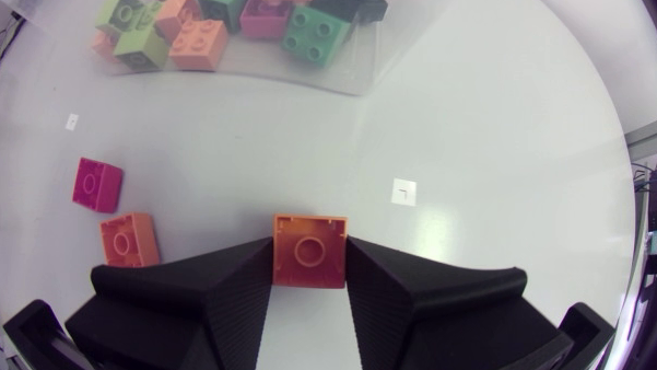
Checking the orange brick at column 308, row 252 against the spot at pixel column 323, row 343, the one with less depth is the orange brick at column 308, row 252.
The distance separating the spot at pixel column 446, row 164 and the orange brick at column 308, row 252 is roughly 0.110 m.
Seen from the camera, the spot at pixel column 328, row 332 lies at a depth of 0.130 m.
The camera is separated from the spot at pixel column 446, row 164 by 0.154 m.
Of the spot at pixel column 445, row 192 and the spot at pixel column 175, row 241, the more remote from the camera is the spot at pixel column 445, row 192.
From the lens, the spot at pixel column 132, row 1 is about 0.061 m away.
